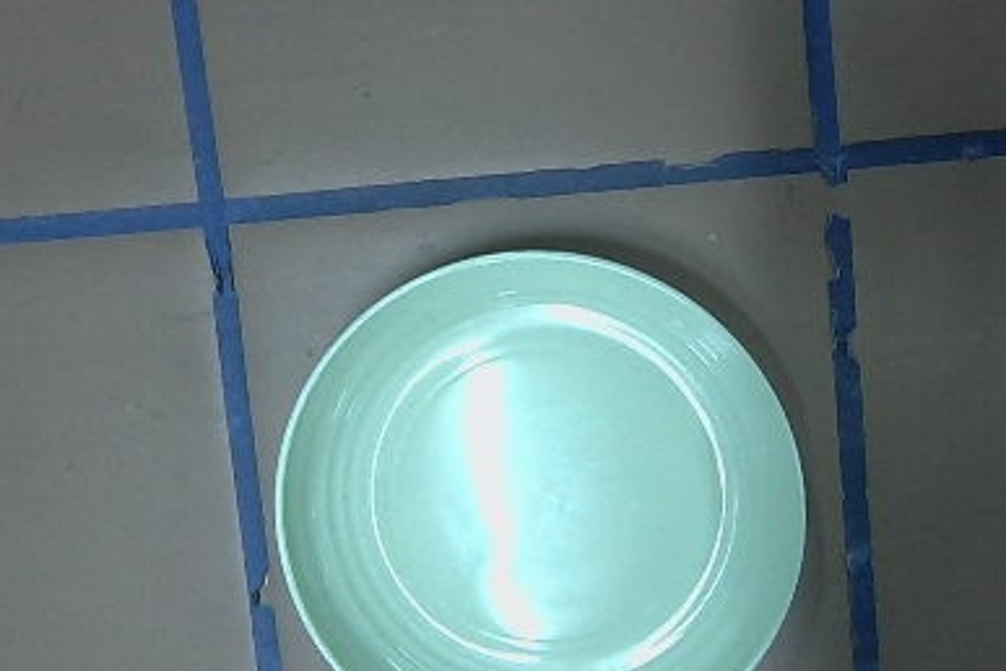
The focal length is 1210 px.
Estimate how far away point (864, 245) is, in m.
0.466
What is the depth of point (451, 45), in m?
0.465
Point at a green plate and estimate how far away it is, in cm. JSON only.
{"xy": [544, 505], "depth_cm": 48.1}
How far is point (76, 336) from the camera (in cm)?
48.5
